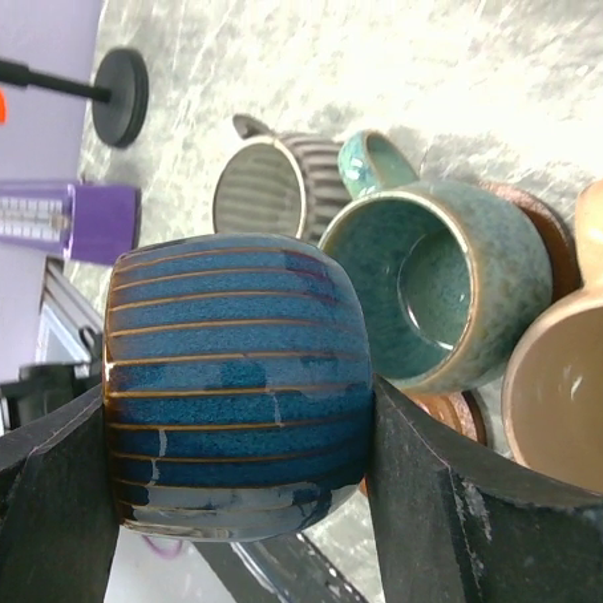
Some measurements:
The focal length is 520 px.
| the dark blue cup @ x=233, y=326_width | 6.2 cm |
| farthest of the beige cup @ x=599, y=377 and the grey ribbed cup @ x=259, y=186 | the grey ribbed cup |
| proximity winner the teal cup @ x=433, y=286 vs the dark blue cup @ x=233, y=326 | the dark blue cup |
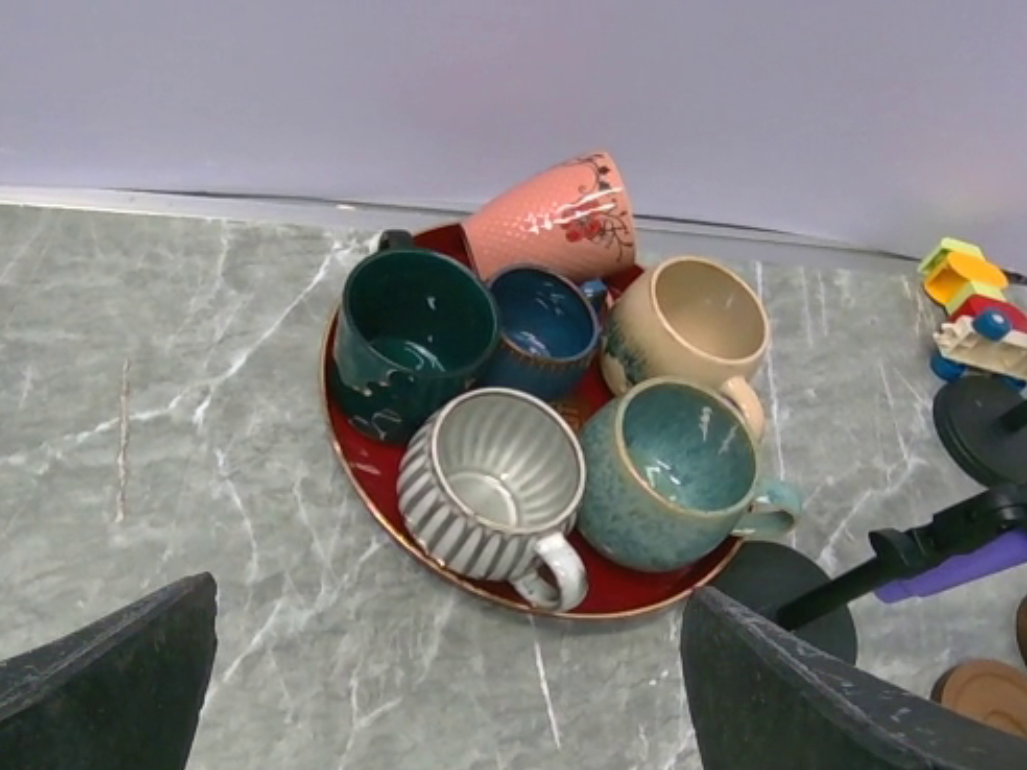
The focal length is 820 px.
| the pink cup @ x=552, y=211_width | 6.6 cm |
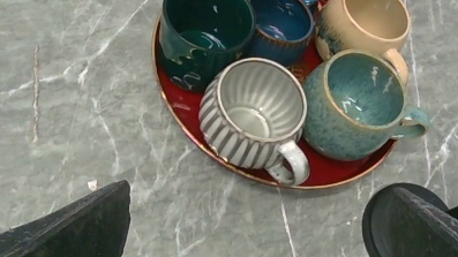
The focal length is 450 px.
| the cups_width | 9.8 cm |
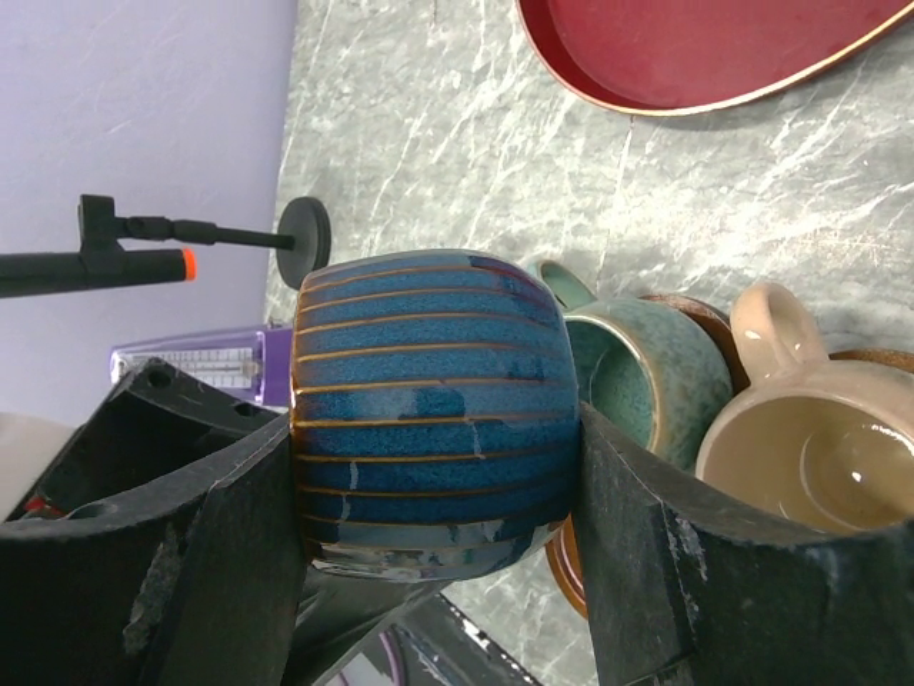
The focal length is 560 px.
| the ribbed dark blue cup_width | 6.1 cm |
